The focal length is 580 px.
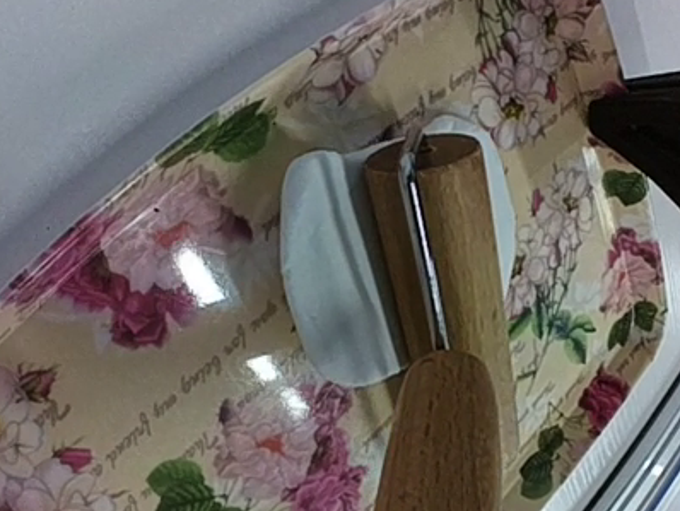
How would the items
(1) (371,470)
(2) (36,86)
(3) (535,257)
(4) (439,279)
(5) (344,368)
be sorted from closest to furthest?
(2) (36,86) → (4) (439,279) → (5) (344,368) → (1) (371,470) → (3) (535,257)

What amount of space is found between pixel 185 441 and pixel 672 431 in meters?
0.310

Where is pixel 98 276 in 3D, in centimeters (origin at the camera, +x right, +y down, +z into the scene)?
(-5.6, 0.4, 12.6)

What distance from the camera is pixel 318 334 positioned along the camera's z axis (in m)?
0.151

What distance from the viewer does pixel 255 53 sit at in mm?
137

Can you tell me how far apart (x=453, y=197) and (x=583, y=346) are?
5.96 inches

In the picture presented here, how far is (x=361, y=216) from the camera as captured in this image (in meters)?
0.145

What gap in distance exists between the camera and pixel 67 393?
12.5 centimetres

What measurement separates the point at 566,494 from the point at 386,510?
22.7 centimetres

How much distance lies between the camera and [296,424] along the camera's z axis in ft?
0.535

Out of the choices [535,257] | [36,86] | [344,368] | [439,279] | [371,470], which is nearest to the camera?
[36,86]

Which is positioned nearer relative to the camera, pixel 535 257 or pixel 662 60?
pixel 535 257

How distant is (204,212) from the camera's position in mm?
137

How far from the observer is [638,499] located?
31.0 cm

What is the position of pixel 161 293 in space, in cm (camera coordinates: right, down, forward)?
(-4.3, 0.8, 13.5)

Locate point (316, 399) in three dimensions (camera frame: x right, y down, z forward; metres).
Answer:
(-0.007, 0.041, 0.165)

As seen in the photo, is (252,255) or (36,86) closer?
(36,86)

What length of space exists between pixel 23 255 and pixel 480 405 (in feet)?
0.345

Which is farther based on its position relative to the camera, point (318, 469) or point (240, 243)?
point (318, 469)

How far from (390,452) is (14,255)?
0.300 feet

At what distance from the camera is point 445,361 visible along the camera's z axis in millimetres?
128

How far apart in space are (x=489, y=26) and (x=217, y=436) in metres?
0.148

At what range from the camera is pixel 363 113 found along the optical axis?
15.6 centimetres
